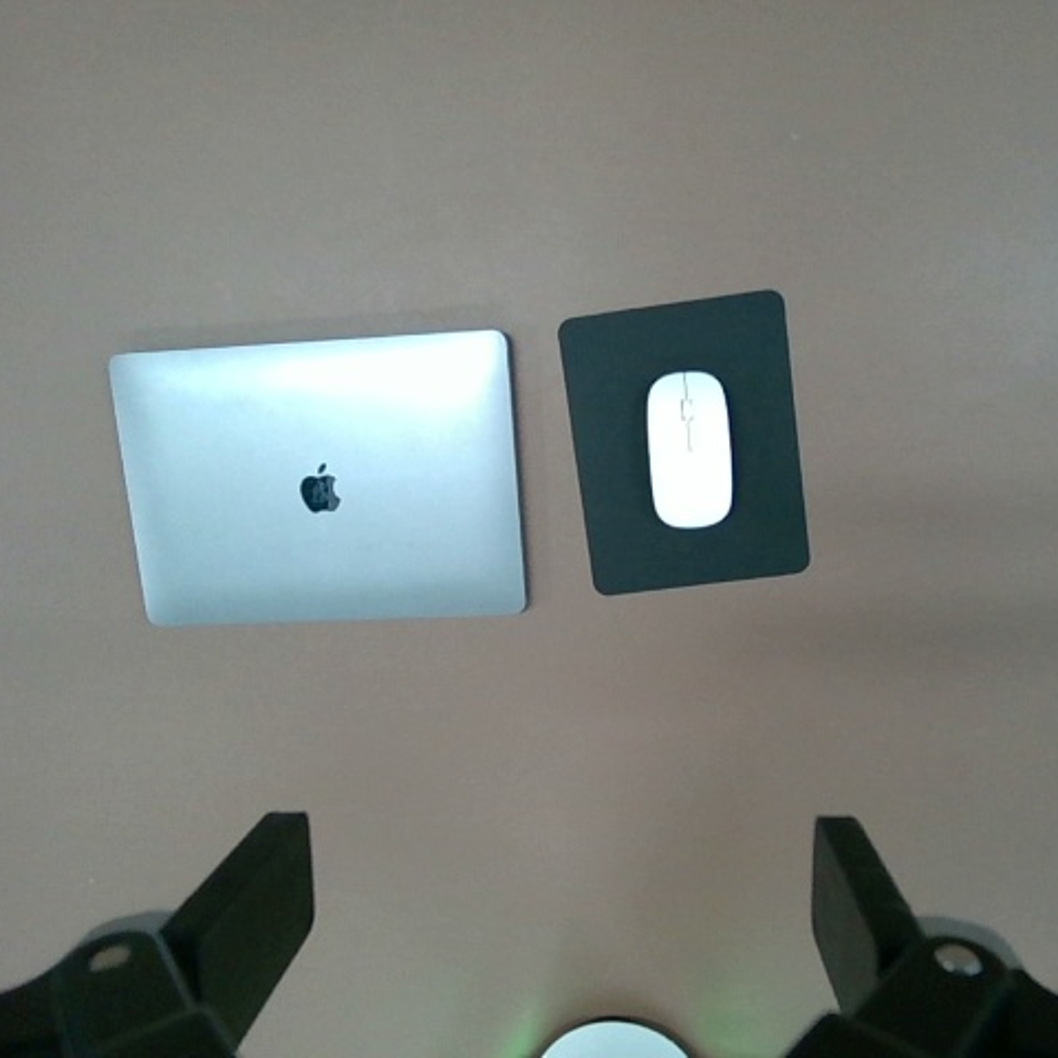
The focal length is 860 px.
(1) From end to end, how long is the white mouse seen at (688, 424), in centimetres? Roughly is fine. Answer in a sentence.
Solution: I make the white mouse seen at (688, 424) about 11 centimeters.
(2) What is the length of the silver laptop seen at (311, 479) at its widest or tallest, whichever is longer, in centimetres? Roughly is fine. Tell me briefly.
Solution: 30 centimeters end to end.
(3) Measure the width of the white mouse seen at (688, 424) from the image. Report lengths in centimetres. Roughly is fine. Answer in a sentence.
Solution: It measures about 6 centimeters.
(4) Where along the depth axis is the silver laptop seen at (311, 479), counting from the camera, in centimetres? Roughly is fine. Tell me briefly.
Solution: Close to 65 centimeters.
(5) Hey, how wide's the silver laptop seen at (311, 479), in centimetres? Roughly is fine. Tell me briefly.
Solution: About 21 centimeters across.
